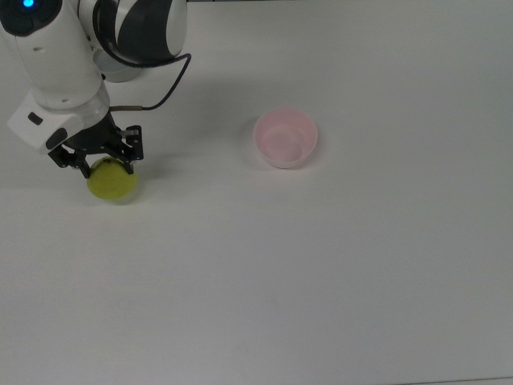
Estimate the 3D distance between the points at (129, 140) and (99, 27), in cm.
20.8
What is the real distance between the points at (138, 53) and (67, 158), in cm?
26.6
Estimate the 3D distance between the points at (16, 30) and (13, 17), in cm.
1.4
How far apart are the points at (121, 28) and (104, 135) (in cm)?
17.7
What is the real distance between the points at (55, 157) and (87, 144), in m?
0.090
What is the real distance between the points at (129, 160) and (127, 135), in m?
0.059
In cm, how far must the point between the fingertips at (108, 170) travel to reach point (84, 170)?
4.1
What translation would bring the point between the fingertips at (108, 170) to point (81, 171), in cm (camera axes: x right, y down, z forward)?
-3.1, 0.3, -3.2
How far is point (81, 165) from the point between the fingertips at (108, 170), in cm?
4.9
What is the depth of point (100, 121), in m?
0.686
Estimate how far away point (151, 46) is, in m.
0.600
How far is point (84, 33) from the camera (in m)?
0.578
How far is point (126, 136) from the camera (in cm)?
75.5
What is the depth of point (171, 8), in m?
0.598
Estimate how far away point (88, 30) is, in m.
0.605
